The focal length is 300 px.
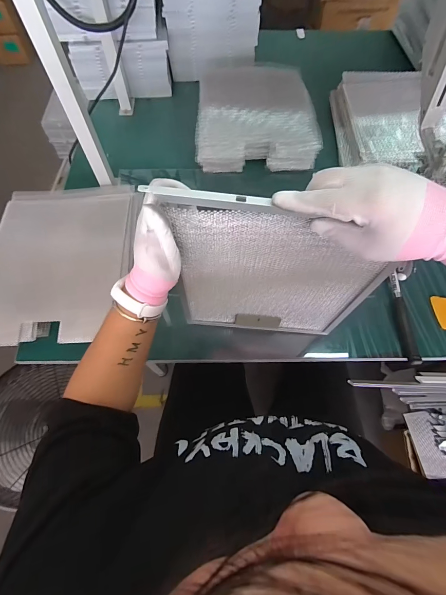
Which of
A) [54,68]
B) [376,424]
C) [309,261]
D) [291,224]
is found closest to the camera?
[291,224]

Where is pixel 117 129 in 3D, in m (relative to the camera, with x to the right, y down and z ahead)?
(-0.317, -0.508, 0.898)

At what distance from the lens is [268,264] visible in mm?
378

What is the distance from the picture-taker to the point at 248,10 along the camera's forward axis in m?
0.77

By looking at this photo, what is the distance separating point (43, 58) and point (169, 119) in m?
0.50

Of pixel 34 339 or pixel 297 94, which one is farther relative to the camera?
pixel 297 94

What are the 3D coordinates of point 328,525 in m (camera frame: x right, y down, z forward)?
(0.035, 0.076, 0.100)

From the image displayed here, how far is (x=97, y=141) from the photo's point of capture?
2.037 feet

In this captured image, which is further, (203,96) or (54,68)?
(203,96)

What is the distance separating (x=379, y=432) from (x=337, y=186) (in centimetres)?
116.1

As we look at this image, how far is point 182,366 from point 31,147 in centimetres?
175.8

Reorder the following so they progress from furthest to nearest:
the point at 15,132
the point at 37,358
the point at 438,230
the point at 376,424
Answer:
1. the point at 15,132
2. the point at 376,424
3. the point at 37,358
4. the point at 438,230

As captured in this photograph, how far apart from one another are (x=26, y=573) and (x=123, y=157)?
38.23 inches

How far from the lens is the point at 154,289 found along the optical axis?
33.5 cm

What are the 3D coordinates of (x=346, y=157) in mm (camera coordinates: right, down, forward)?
(318, -362, 768)

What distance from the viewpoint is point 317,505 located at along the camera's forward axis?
104 millimetres

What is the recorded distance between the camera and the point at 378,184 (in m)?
0.24

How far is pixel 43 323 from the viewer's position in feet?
1.91

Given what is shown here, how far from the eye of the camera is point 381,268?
0.37 meters

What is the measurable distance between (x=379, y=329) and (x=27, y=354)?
3.413ft

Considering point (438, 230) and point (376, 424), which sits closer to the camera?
point (438, 230)

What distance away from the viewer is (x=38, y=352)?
57.0 centimetres

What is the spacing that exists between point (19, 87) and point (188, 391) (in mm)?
2011
